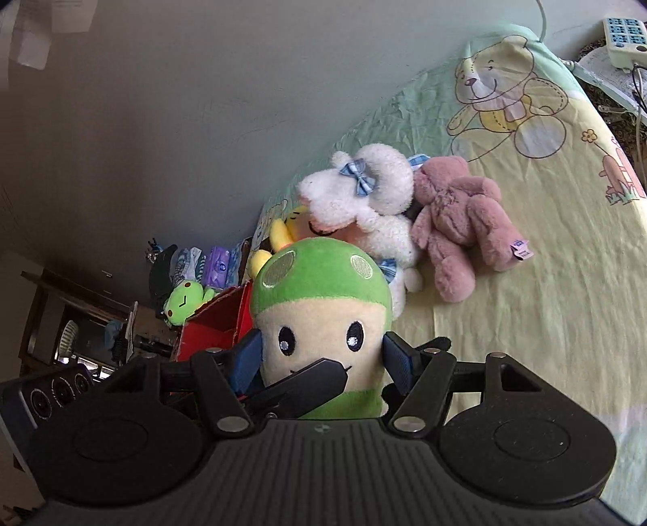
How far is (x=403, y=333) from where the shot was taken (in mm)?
303

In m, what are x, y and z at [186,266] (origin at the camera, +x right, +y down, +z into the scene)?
(-0.479, 0.010, 0.978)

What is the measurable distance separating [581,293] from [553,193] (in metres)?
0.098

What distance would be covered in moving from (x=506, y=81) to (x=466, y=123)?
90mm

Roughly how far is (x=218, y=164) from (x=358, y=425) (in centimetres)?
80.0

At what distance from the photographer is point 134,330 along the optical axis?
50.95 inches

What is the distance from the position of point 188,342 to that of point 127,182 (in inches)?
25.64

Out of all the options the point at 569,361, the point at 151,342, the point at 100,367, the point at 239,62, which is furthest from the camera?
the point at 100,367

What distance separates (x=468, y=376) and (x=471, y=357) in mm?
175

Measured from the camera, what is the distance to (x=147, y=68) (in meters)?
0.470

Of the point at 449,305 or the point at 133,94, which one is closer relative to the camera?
the point at 449,305

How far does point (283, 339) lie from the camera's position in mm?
121

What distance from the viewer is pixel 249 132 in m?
0.640

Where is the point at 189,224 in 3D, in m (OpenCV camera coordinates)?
(-0.488, -0.140, 1.021)

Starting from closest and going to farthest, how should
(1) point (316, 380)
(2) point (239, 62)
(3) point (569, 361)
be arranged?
(1) point (316, 380) < (3) point (569, 361) < (2) point (239, 62)

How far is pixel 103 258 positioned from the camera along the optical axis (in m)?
1.447

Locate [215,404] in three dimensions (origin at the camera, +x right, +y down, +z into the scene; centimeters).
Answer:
(-2.6, 3.4, 6.3)

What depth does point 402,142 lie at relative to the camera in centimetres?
43.1

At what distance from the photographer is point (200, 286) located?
2.656 feet

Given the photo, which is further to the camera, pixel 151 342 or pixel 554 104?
pixel 151 342

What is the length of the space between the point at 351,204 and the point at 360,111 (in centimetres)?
37.2

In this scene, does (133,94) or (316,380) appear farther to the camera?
(133,94)

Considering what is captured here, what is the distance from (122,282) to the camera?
1783 mm
